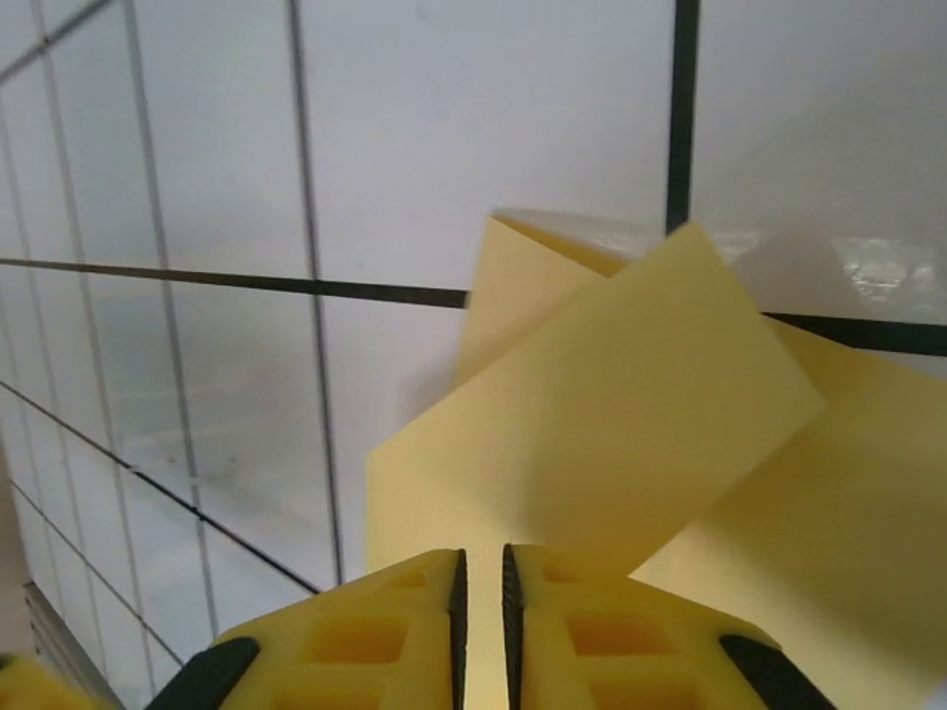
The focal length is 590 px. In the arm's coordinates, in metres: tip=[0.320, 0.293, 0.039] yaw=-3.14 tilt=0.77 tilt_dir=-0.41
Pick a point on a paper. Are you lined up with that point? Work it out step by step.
Paper: at (637, 429)
Going straight down, the gripper lands at: (556, 533)
Offset right in the picture ≈ 0.014 m
Offset up in the picture ≈ 0.023 m
Picture right, in the arm's axes = (cos(yaw), sin(yaw)) = (cos(-3.14), sin(-3.14)) = (-1.000, -0.002)
Picture up, in the arm's axes = (-sin(yaw), cos(yaw)) = (0.002, -1.000)
Move = offset right × picture right + offset up × picture up = 0.014 × (-1.000, -0.002) + 0.023 × (0.002, -1.000) = (-0.014, -0.023) m
Target = tip + move = (0.320, 0.293) + (-0.014, -0.023) = (0.306, 0.270) m
Distance to move = √((-0.014)² + (-0.023)²) = 0.027 m
Lined up (within 0.02 m)? 0.027 ≥ 0.02, so no
